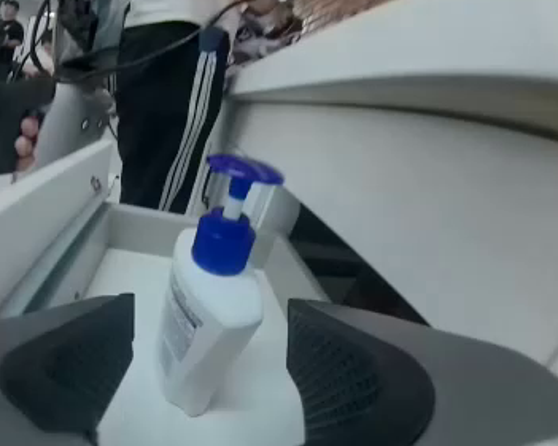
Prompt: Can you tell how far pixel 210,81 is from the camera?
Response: 35.6 centimetres

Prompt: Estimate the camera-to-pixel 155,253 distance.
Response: 30.1 centimetres

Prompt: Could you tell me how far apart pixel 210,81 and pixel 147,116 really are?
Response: 12.9 centimetres

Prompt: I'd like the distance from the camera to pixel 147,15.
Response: 27.2 centimetres

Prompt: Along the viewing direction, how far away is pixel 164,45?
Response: 29.8 centimetres

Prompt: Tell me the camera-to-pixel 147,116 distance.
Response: 34.3 centimetres

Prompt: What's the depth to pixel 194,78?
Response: 33.6 centimetres

